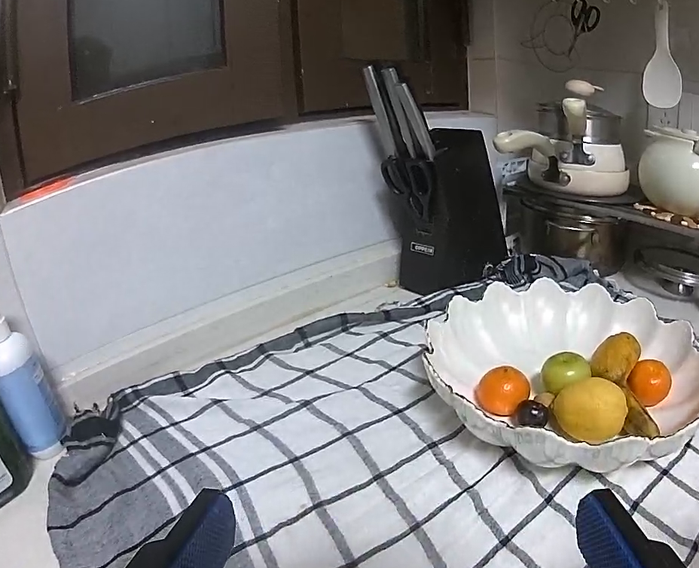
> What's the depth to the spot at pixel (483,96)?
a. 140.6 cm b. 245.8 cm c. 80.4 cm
c.
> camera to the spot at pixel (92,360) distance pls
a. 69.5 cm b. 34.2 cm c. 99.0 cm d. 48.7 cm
d.
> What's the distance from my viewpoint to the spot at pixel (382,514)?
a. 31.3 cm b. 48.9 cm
a.
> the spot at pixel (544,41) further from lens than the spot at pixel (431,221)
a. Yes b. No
a.
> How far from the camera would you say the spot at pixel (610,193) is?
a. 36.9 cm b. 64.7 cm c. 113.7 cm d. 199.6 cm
b.
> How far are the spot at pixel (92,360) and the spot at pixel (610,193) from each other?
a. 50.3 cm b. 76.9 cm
b.
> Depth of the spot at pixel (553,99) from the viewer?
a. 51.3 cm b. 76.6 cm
b.
